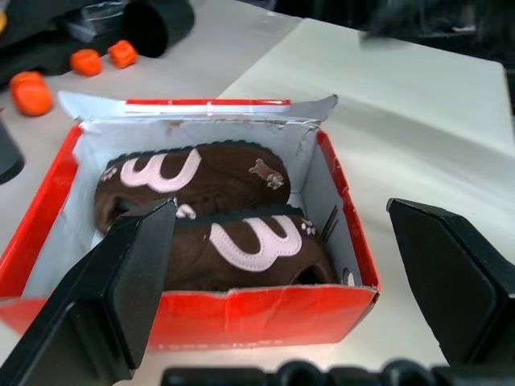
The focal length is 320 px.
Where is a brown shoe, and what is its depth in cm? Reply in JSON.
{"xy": [217, 177], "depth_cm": 25.1}
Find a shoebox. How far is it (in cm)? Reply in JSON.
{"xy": [58, 232], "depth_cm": 20.5}
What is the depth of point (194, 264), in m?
0.194
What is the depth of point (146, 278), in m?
0.076
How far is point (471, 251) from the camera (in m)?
0.066
